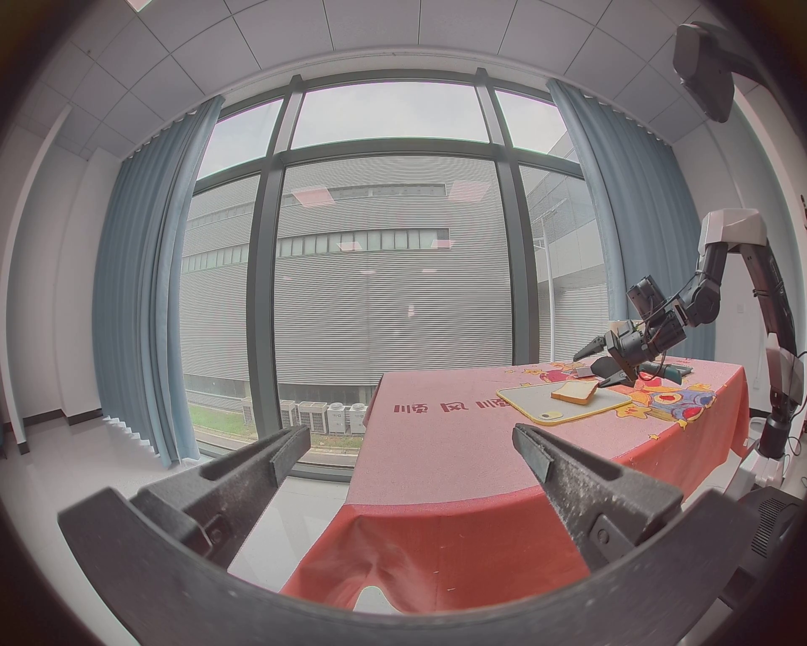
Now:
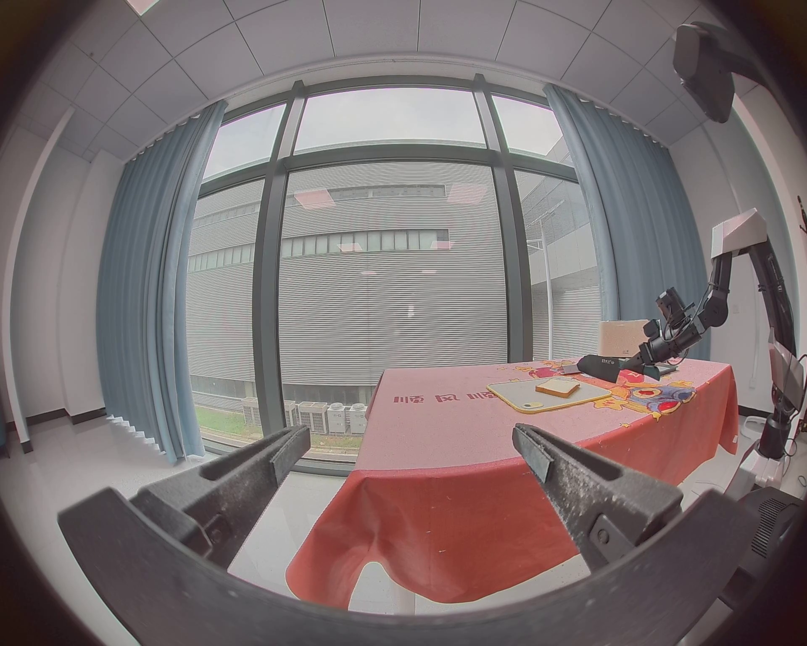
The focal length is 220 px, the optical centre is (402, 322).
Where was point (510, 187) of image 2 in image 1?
[515, 182]
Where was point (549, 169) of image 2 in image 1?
[554, 164]
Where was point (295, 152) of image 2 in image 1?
[292, 146]
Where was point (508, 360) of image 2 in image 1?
[514, 361]
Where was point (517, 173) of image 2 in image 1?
[522, 168]
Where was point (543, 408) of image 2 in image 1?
[563, 418]
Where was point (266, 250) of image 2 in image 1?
[261, 248]
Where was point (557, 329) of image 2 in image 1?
[563, 329]
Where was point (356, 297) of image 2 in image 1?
[355, 296]
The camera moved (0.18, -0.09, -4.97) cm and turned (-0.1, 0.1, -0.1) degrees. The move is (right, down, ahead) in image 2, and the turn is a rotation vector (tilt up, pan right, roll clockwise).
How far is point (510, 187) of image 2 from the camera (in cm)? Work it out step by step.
In image 1: (515, 182)
Lens distortion: too large to triangulate
Estimated depth ~ 107.7 cm
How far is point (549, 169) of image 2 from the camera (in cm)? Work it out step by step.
In image 1: (554, 164)
Lens distortion: too large to triangulate
Estimated depth ~ 116.8 cm
